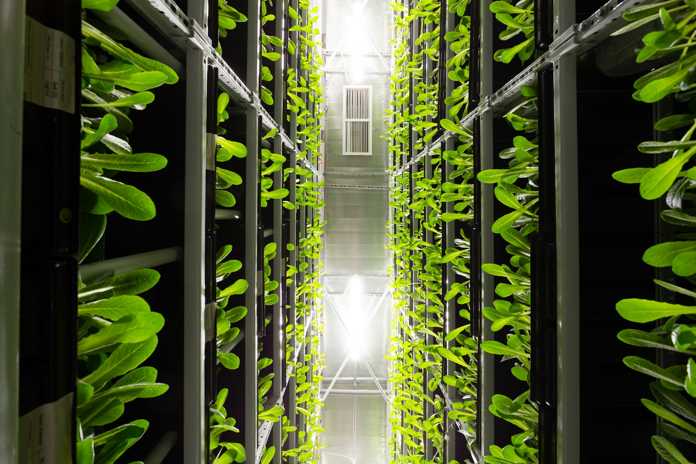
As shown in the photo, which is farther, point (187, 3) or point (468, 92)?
point (468, 92)

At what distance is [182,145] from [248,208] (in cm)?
59

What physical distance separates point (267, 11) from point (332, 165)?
3629mm

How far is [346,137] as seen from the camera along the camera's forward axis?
599 cm

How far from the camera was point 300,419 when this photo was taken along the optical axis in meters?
3.33

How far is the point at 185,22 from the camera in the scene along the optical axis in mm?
1033

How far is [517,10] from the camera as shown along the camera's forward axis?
1171 mm

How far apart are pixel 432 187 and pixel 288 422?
2087 mm

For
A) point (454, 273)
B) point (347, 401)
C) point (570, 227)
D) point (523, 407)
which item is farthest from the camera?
point (347, 401)

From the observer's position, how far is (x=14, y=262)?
1.50 feet

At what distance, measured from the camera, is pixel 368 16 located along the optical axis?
5863 mm

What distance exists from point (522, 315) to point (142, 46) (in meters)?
1.36

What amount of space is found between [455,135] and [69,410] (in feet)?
6.97

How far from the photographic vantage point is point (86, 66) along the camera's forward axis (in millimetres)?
616

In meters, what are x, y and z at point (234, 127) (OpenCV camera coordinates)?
(-0.56, -0.52, 1.76)

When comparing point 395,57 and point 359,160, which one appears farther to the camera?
point 359,160

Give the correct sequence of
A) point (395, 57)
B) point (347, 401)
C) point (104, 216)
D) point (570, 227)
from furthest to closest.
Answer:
1. point (347, 401)
2. point (395, 57)
3. point (570, 227)
4. point (104, 216)

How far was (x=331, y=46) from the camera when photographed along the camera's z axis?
601cm

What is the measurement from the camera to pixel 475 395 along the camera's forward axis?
1874 millimetres

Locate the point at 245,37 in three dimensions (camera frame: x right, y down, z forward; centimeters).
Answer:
(-50, -94, 173)

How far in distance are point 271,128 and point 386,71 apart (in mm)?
4336

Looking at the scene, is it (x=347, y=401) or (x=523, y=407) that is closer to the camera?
(x=523, y=407)

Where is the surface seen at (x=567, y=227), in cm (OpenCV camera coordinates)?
(61, -1, 98)
